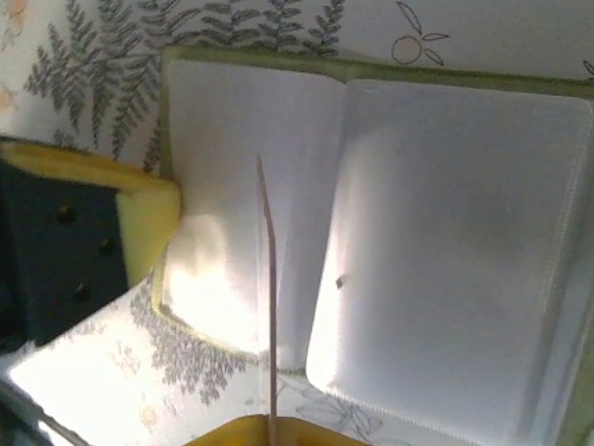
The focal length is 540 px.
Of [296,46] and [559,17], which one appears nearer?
[559,17]

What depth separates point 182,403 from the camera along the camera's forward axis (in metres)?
0.222

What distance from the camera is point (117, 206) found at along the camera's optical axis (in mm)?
167

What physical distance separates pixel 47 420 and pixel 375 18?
9.72 inches

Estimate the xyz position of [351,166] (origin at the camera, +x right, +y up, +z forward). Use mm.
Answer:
(16, 16, 159)

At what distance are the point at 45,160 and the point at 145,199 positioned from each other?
0.034 metres

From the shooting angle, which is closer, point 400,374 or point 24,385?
point 400,374

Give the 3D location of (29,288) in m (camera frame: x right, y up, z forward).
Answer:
(-0.080, -0.020, 0.157)

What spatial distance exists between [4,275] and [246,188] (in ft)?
0.264

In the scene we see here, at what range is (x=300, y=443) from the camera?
0.080 m

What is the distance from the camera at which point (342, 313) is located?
167 millimetres

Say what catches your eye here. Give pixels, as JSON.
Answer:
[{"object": "thin credit card", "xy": [272, 310]}]

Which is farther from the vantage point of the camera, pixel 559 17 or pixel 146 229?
pixel 146 229

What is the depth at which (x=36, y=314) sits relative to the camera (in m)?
0.161

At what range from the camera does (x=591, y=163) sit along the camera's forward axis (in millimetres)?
141

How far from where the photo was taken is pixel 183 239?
20.2 centimetres

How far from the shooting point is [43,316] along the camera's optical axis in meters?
0.163

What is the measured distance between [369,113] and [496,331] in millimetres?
69
